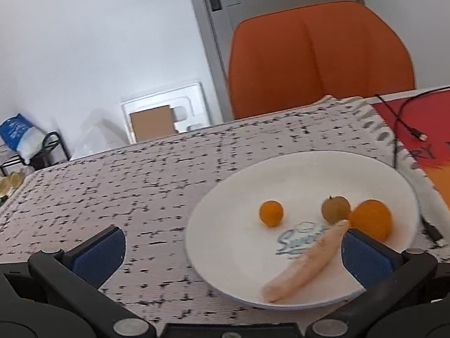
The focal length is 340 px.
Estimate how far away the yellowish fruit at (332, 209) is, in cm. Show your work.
Real size ≈ 2.6 cm
Endpoints: (322, 214), (349, 203)
Apparent size = sqrt((349 - 322)^2 + (214 - 203)^2) = 29 px
Depth = focal length * real size / apparent size = 340 * 2.6 / 29 = 30.5 cm
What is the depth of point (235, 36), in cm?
79.3
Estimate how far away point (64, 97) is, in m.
1.835
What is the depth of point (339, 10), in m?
0.810
